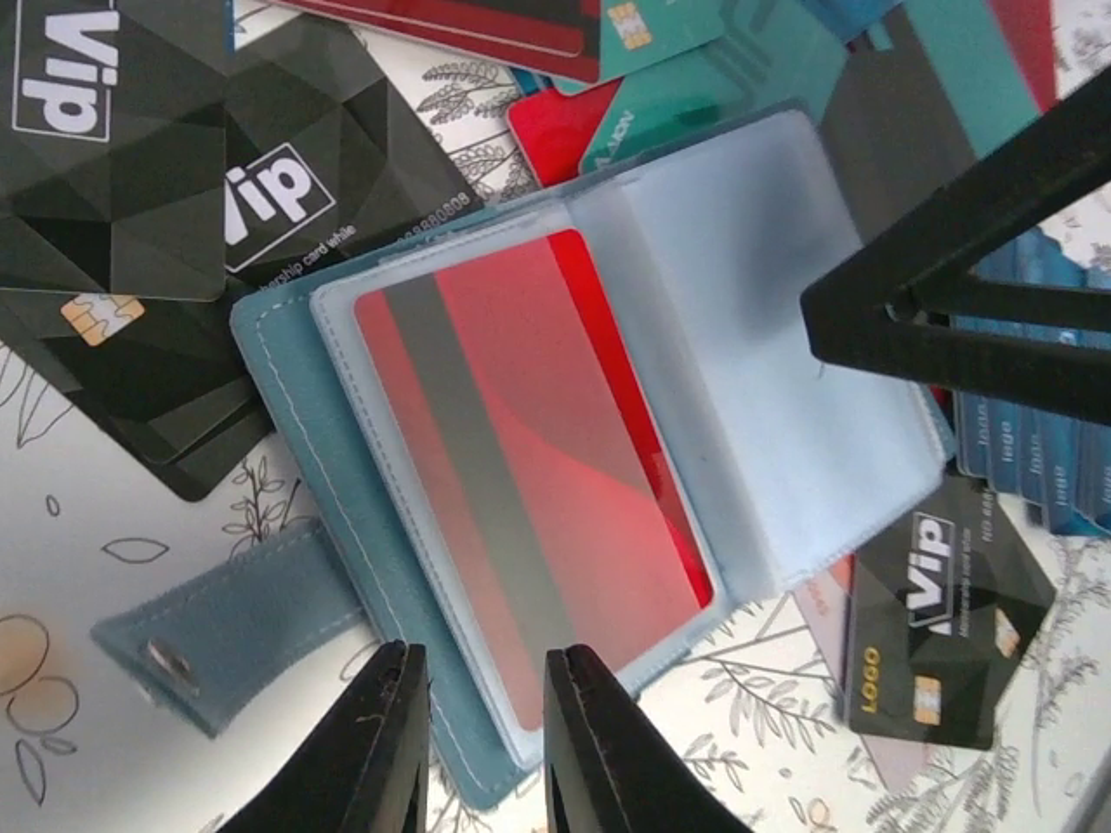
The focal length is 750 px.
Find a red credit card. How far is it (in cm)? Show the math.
Location: (490, 334)
Edge pixels: (464, 264), (616, 667)
Apparent size = √((616 − 464)² + (667 − 264)²) = 431 px
Real size ≈ 8.3 cm
Distance = focal length × real size / apparent size = 750 × 8.3 / 431 = 14.4 cm
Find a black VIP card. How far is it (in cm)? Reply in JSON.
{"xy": [51, 131], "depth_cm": 12.9}
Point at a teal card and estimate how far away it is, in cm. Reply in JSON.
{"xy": [643, 42], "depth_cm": 17.8}
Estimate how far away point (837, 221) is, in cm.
18.1
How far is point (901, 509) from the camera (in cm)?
17.7
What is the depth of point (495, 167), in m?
0.17
